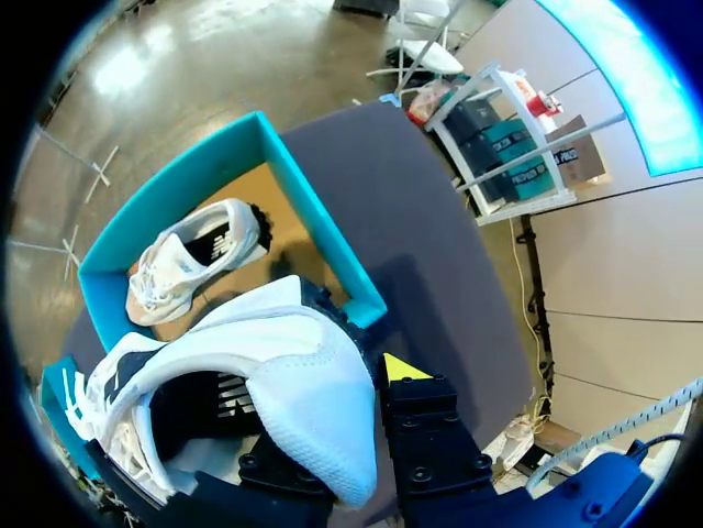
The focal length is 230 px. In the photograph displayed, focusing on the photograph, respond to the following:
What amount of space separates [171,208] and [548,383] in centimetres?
302.6

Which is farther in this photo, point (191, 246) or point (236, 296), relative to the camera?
point (236, 296)

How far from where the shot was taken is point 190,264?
21.5 cm

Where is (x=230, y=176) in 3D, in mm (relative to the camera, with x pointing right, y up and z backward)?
(-222, 152, -307)

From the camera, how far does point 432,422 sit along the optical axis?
0.221 feet

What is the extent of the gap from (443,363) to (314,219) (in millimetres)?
383

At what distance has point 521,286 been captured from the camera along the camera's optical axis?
1616 millimetres

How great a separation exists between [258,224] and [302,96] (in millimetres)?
1388

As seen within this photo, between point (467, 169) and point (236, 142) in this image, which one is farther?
point (467, 169)

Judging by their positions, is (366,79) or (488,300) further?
(366,79)

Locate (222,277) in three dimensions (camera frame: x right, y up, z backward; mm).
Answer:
(-234, -12, -325)

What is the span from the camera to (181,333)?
29.5cm

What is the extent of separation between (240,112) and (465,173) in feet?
4.951

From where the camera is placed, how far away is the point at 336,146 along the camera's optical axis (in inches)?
15.35

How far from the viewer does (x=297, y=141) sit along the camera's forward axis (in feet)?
1.207

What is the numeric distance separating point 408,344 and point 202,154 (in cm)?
45.7

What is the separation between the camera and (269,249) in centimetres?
34.9

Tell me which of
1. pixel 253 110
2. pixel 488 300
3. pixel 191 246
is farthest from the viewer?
pixel 253 110

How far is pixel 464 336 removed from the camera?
460 millimetres

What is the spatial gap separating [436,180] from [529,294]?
5.872ft

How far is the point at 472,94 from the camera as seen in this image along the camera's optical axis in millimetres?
1084

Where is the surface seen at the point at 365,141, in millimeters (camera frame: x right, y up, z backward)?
(-3, 254, -406)

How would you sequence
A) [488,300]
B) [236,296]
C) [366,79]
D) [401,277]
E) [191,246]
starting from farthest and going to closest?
[366,79] → [488,300] → [401,277] → [236,296] → [191,246]
